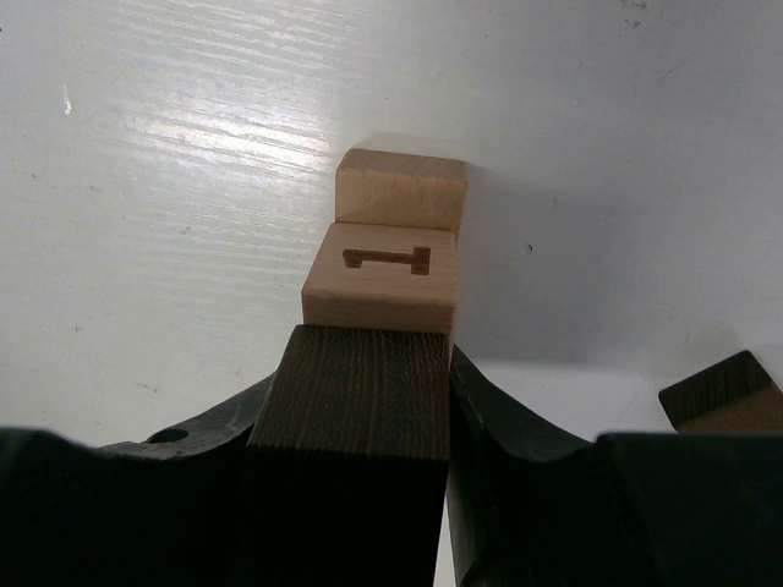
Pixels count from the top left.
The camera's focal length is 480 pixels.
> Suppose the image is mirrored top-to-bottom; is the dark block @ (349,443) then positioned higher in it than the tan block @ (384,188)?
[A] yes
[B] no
A
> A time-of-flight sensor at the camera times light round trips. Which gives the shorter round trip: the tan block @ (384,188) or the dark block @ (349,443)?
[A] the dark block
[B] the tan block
A
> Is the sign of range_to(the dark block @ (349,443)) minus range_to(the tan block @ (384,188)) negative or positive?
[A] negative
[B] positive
A
